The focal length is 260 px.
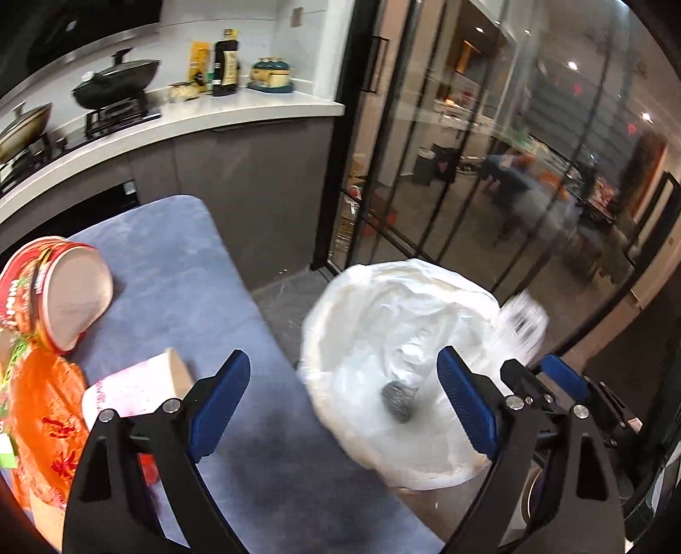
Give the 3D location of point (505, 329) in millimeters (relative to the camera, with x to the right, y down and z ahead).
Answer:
(205, 66, 276)

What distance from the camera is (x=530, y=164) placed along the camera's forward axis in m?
0.408

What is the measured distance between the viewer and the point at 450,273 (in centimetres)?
30.7

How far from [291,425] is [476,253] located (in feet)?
2.020

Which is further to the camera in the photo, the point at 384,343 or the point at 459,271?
the point at 459,271

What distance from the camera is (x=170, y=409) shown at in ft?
0.214

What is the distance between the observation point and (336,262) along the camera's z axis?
1.235m

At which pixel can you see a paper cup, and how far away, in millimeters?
[136,388], 116 millimeters

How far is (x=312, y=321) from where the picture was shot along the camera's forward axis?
0.236 m

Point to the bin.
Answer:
[341,341]

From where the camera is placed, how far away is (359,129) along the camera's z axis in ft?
2.714

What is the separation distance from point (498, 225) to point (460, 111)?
0.949 feet

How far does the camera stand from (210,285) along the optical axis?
0.810ft

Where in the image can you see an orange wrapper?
[47,422]

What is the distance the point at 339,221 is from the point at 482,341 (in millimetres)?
891

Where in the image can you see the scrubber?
[397, 402]

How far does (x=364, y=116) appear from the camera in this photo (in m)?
0.781

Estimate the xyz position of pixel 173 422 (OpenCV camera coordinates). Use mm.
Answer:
(-53, 46, 61)

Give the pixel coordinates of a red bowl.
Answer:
[55,294]

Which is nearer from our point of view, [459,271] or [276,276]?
[459,271]

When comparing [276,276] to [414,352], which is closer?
[414,352]

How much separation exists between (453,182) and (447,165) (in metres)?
0.046
